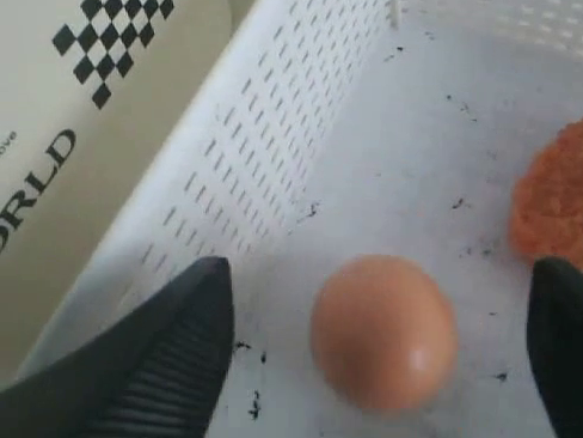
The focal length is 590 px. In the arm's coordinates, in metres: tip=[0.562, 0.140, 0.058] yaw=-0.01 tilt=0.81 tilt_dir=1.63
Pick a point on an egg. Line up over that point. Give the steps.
Egg: at (384, 333)
Going straight down, the gripper lands at: (390, 327)
Offset right in the image ≈ -0.001 m
Offset up in the image ≈ -0.001 m
Image right, in the arm's axes = (cos(yaw), sin(yaw)) = (cos(-0.01), sin(-0.01)) = (1.000, -0.010)
Image up, in the arm's axes = (-sin(yaw), cos(yaw)) = (0.010, 1.000)
Move = offset right · image right + offset up · image up = -0.001 · (1.000, -0.010) + (-0.001) · (0.010, 1.000) = (-0.001, -0.001) m
Goal = tip + move = (0.562, 0.140) + (-0.001, -0.001) = (0.561, 0.139) m
Length of the move = √((-0.001)² + (-0.001)²) = 0.001 m
Lined up before the move (within 0.02 m)? 0.001 < 0.02, so yes
